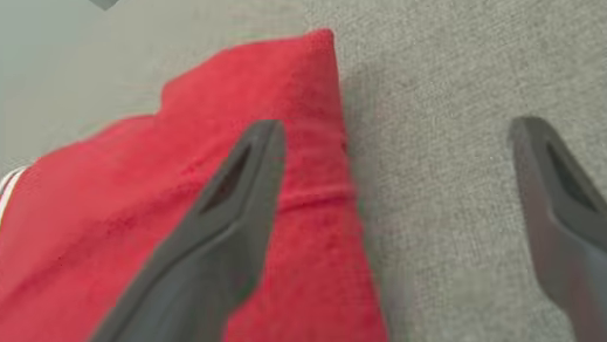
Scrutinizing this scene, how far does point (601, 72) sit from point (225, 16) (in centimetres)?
20.9

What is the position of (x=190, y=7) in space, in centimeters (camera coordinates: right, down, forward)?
(-6.8, -9.9, 35.1)

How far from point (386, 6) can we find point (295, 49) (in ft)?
0.177

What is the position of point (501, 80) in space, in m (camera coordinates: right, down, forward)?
(0.062, -0.028, 0.173)

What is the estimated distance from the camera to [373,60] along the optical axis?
0.215 metres

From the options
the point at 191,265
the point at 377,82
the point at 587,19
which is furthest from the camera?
the point at 377,82

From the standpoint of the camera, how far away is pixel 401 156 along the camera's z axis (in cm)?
18.9

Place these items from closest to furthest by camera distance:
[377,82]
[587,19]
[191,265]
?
1. [191,265]
2. [587,19]
3. [377,82]

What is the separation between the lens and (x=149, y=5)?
40.5 centimetres

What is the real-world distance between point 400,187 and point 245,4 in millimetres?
160

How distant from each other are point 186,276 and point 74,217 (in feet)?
0.448

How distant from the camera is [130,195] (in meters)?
0.192

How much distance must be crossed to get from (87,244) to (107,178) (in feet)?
0.076

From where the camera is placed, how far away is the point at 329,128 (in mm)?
183

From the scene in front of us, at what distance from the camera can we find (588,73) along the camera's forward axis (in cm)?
15.3

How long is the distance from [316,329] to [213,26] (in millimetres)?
201

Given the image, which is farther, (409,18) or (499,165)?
(409,18)

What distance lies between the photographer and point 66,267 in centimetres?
19.6

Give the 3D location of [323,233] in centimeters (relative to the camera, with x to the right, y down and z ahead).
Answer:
(0.6, 1.7, 16.5)

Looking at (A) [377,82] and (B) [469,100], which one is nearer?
(B) [469,100]

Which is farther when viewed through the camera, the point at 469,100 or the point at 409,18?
the point at 409,18

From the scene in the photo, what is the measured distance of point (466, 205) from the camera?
168mm

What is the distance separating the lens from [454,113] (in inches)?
7.14
